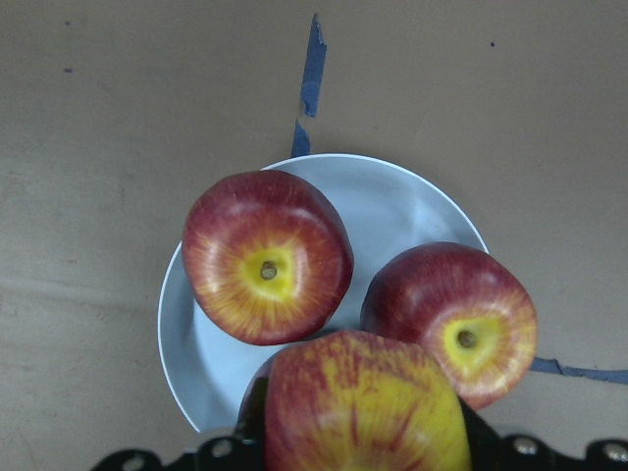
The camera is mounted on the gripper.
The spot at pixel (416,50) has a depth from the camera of 0.249 m.
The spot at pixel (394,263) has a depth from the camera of 0.218 m.
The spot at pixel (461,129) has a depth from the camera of 0.254 m.
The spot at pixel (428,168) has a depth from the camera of 0.256 m.
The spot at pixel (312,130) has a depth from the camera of 0.251 m.
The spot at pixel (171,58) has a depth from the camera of 0.243 m.
